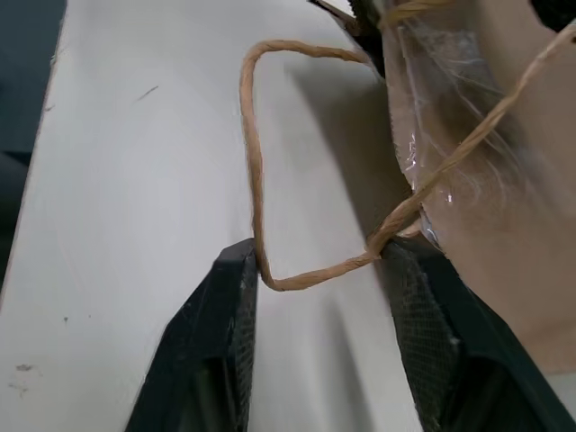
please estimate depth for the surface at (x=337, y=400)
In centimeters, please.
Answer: 13.1 cm
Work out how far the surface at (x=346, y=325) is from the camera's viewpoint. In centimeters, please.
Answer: 14.5 cm
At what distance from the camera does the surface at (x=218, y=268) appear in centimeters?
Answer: 7.8 cm
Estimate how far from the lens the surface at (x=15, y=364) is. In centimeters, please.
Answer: 11.0 cm
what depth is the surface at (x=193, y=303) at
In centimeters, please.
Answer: 7.0 cm
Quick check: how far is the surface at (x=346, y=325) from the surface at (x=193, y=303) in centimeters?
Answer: 9.1 cm
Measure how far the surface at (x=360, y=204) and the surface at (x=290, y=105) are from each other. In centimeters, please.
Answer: 7.0 cm
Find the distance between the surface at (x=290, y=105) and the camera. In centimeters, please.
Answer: 19.9 cm
